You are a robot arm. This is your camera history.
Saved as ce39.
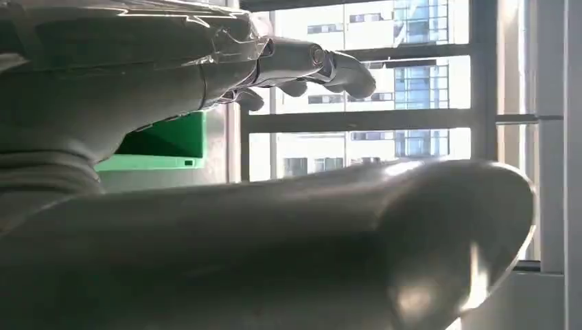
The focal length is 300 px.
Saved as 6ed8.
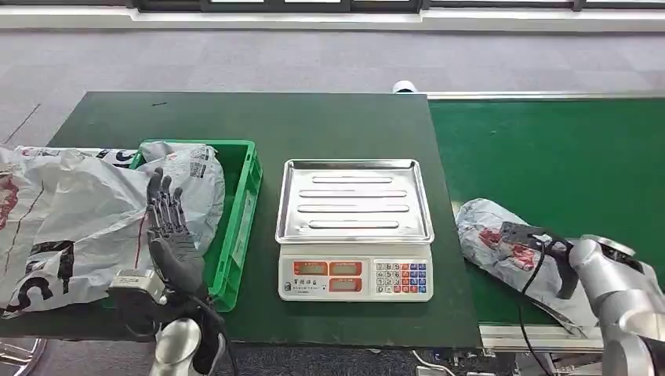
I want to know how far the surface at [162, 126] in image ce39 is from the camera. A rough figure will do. I'd say 429 millimetres.
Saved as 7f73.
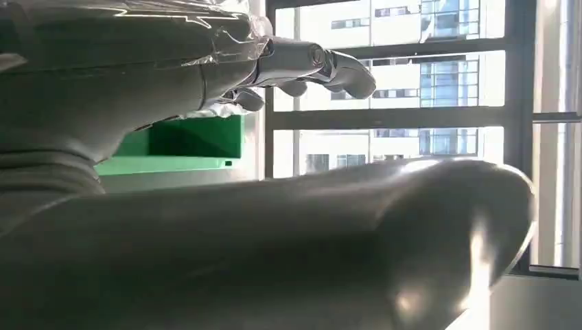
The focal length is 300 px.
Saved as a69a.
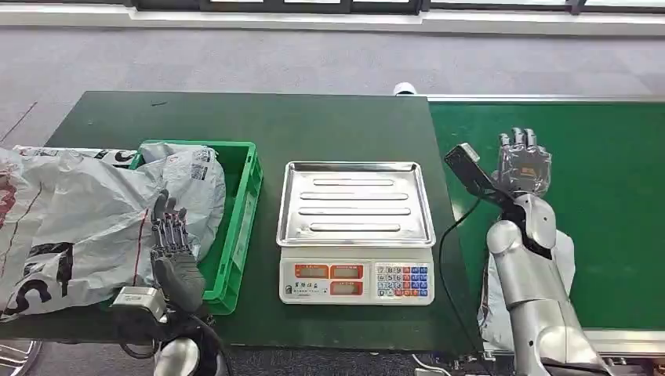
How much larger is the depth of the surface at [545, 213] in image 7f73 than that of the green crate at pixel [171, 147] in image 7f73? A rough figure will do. 1745 millimetres, approximately.
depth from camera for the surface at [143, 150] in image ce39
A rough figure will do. The camera is 430 millimetres from the surface at [143, 150] in image ce39.
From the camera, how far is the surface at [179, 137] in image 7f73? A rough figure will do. Approximately 452 millimetres.
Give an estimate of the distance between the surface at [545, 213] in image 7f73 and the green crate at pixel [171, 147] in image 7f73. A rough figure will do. Close to 2744 millimetres.
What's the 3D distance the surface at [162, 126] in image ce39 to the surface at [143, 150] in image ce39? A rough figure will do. Around 45 millimetres, point to point.
